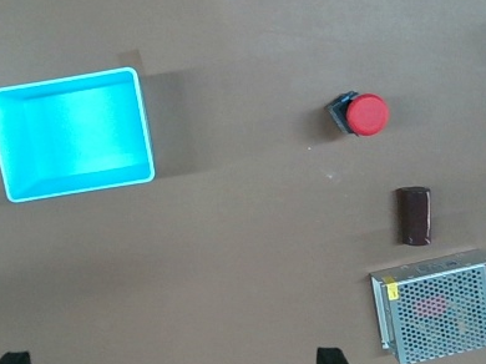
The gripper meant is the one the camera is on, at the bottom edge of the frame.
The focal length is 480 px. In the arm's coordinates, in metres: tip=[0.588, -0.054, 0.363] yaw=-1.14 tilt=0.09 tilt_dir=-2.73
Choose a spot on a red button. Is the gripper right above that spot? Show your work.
Red button: at (365, 115)
Spot straight below the gripper: (198, 175)
Gap right in the picture ≈ 0.158 m
Gap up in the picture ≈ 0.066 m
Picture right, in the arm's axes = (cos(yaw), sin(yaw)) = (cos(-1.14), sin(-1.14)) = (0.418, -0.909)
Picture up, in the arm's axes = (-sin(yaw), cos(yaw)) = (0.909, 0.418)
Move = gap right × picture right + gap up × picture up = 0.158 × (0.418, -0.909) + 0.066 × (0.909, 0.418) = (0.126, -0.116) m
New position = tip + move = (0.588, -0.054) + (0.126, -0.116) = (0.714, -0.170) m
Length of the move = √(0.126² + (-0.116)²) = 0.171 m
Lined up (within 0.02 m)? 0.171 ≥ 0.02, so no
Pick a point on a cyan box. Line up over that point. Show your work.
Cyan box: at (67, 136)
Spot straight below the gripper: (198, 175)
Gap right in the picture ≈ -0.139 m
Gap up in the picture ≈ 0.047 m
Picture right, in the arm's axes = (cos(yaw), sin(yaw)) = (cos(-1.14), sin(-1.14)) = (0.418, -0.909)
Picture up, in the arm's axes = (-sin(yaw), cos(yaw)) = (0.909, 0.418)
Move = gap right × picture right + gap up × picture up = -0.139 × (0.418, -0.909) + 0.047 × (0.909, 0.418) = (-0.015, 0.146) m
New position = tip + move = (0.588, -0.054) + (-0.015, 0.146) = (0.573, 0.092) m
Length of the move = √((-0.015)² + 0.146²) = 0.147 m
Lined up to begin with (within 0.02 m)? 0.147 ≥ 0.02, so no
